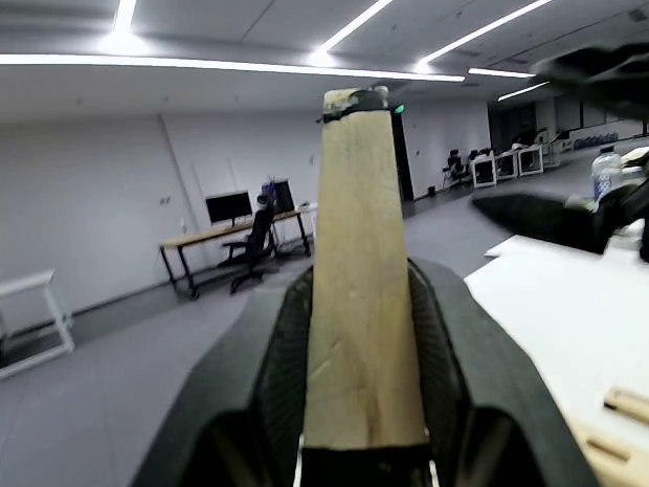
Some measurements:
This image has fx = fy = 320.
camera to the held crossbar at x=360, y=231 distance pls about 9.2 centimeters
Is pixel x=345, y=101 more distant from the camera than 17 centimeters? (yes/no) no
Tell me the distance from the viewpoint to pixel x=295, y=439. about 6.8 centimeters
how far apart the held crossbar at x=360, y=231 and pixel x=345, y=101 about 4.9 centimeters
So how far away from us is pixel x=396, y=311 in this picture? about 8.1 centimeters
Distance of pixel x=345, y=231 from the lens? about 9.3 centimeters
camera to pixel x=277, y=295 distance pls about 7.6 centimeters
